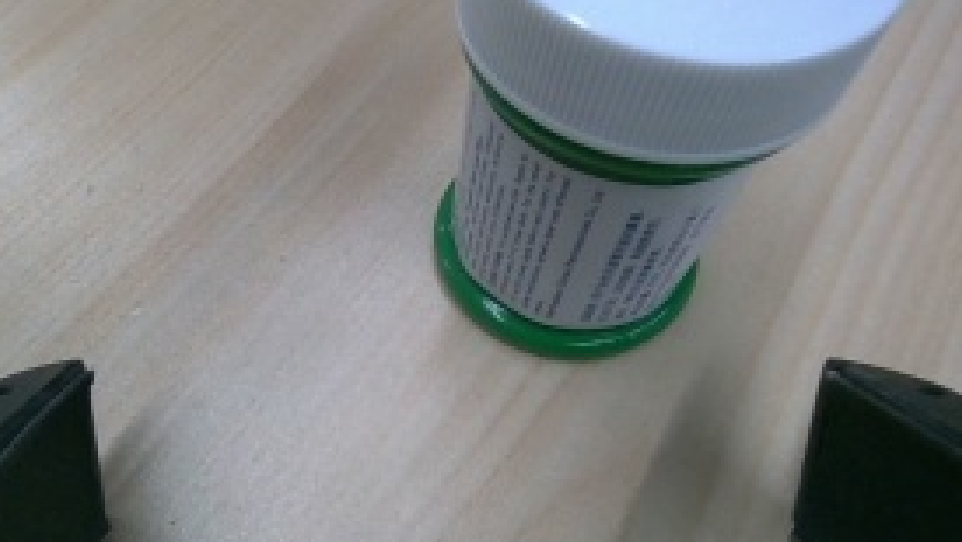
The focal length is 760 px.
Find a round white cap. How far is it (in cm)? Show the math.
Pixel: (669, 36)
Edges: (467, 43), (872, 43)
Span in the image = 872 - 467 = 405 px
Physical span: about 3.5 cm
Distance = focal length * physical span / span in the image = 760 * 3.5 / 405 = 6.6 cm
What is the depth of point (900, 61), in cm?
14.3
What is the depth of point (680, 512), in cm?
10.3
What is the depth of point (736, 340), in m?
0.115
